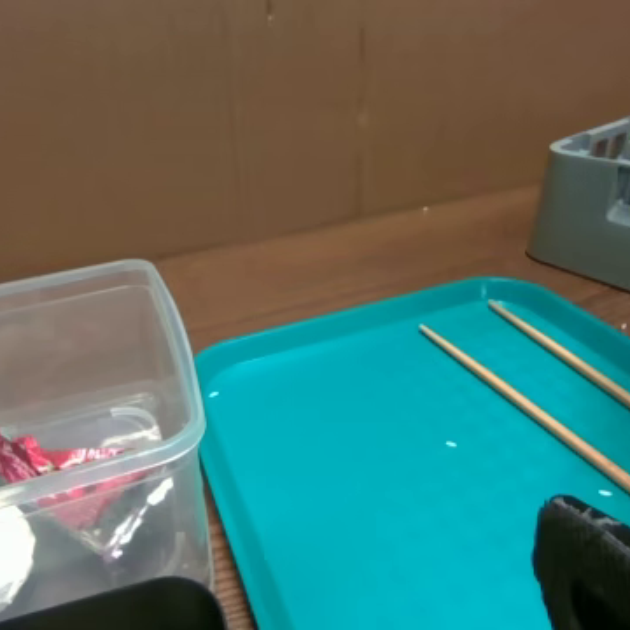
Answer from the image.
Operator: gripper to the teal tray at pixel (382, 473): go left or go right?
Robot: Right
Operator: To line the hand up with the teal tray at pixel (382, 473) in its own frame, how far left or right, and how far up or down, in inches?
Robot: 2.7 in to the right and 6.0 in down
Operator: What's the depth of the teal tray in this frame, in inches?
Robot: Around 12.8 in
